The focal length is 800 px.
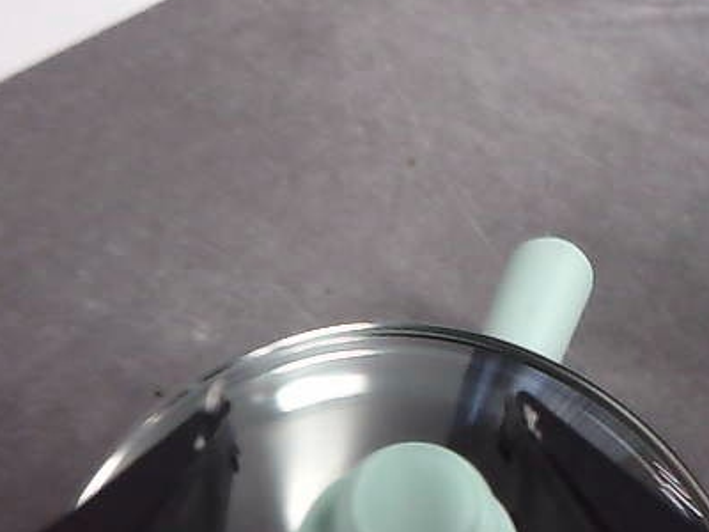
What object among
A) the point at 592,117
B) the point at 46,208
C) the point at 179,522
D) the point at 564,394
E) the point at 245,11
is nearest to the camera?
the point at 179,522

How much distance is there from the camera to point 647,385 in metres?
0.406

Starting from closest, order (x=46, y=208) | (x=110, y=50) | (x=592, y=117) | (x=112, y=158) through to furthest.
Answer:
(x=46, y=208) → (x=112, y=158) → (x=592, y=117) → (x=110, y=50)

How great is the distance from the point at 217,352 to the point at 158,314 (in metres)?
0.042

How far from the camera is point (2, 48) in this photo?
22.73 inches

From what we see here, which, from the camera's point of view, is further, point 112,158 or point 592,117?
point 592,117

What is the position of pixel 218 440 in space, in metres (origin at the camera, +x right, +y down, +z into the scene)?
(-0.018, 0.024, 0.111)

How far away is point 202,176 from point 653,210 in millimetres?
284

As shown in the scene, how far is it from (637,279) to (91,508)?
1.357 feet

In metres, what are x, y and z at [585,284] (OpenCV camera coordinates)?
(0.085, 0.007, 0.296)

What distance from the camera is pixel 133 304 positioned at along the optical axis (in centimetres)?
43.8

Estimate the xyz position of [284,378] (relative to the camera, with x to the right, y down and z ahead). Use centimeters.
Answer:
(-2.0, 3.2, 23.4)

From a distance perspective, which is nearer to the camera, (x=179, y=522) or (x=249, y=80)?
(x=179, y=522)

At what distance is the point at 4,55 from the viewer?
1.907 feet

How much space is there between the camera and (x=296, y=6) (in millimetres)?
673

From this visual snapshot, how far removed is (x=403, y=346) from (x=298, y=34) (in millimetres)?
455

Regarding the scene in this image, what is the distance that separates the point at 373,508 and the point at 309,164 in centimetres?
38.8

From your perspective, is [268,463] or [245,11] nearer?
[268,463]

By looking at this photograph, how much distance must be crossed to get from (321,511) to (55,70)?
0.514 m

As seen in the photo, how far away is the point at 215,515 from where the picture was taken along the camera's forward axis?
111 mm

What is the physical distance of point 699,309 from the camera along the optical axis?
44.2cm

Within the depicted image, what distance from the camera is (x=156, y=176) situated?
0.513 metres

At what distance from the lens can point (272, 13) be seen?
26.15 inches
